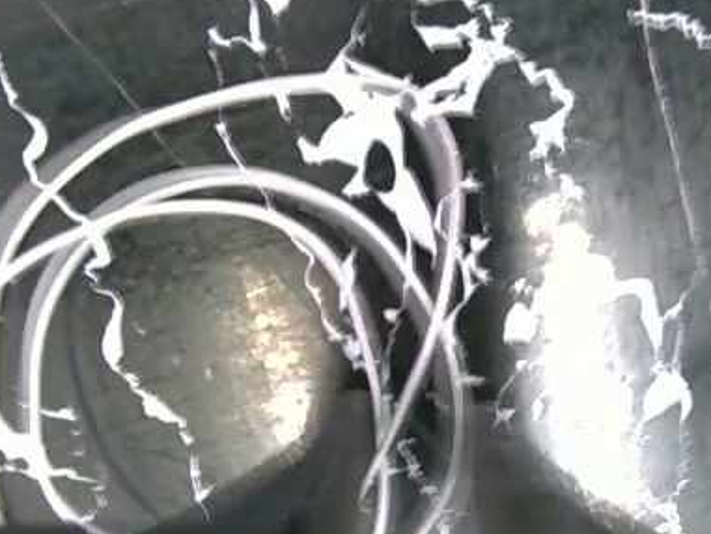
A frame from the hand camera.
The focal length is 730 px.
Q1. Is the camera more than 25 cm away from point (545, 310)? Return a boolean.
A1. false

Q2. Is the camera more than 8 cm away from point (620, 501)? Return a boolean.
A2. true

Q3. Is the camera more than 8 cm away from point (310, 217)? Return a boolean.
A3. true

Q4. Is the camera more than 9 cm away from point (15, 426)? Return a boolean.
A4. true

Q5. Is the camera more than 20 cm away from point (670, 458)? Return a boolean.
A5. false

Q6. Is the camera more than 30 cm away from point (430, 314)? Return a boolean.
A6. false

